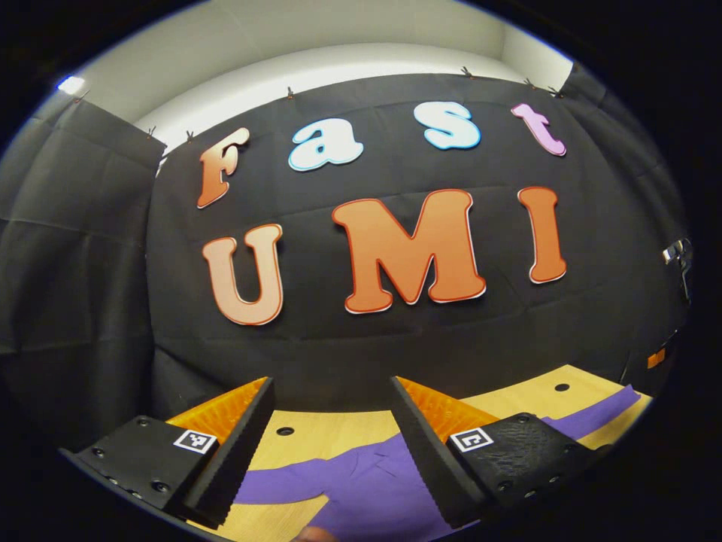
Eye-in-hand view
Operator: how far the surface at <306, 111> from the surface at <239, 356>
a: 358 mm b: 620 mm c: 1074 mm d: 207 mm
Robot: c
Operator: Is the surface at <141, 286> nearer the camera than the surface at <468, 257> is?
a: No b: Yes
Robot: a
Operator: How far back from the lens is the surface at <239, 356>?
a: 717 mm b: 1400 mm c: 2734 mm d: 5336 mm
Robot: a
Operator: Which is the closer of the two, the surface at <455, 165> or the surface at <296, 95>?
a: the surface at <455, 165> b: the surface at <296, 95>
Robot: a
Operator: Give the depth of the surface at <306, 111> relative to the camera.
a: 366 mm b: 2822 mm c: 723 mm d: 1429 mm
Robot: c
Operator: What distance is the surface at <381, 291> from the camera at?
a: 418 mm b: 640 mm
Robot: b
